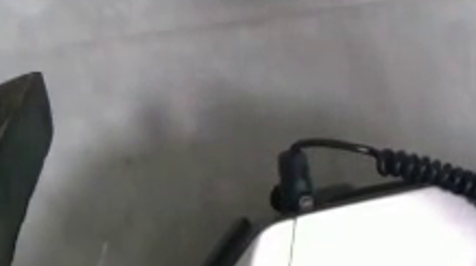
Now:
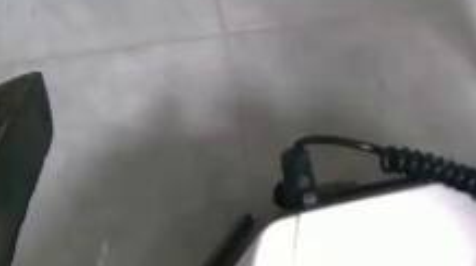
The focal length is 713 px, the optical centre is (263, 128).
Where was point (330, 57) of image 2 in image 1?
[435, 31]
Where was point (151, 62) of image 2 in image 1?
[271, 34]
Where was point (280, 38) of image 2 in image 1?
[388, 12]
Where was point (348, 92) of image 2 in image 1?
[451, 64]
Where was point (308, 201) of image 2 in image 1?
on the gripper
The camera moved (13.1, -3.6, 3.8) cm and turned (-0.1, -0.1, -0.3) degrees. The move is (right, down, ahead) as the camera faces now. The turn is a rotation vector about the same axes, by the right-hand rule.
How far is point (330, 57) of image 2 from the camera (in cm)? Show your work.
Same point in image 1: (435, 31)
Lens distortion: small
With the camera's turn undone = (435, 31) rotated by (0.1, 0.1, 0.3) degrees = (437, 31)
Disparity in x = 437 - 330 = 107 px
Pixels from centre = 437 - 263 = 174 px
Depth = (focal length * move right - pixels from centre * move ahead) / disparity = (713 * 13.1 - 174 * 3.8) / 107 = (9340.3 - 661.2) / 107 = 8679.1 / 107 = 81.1 cm
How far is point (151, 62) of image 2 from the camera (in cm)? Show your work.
Same point in image 1: (271, 34)
Lens distortion: small
With the camera's turn undone = (271, 34) rotated by (0.1, 0.1, 0.3) degrees = (273, 33)
Disparity in x = 273 - 151 = 122 px
Pixels from centre = 273 - 263 = 10 px
Depth = (focal length * move right - pixels from centre * move ahead) / disparity = (713 * 13.1 - 10 * 3.8) / 122 = (9340.3 - 38) / 122 = 9302.3 / 122 = 76.2 cm
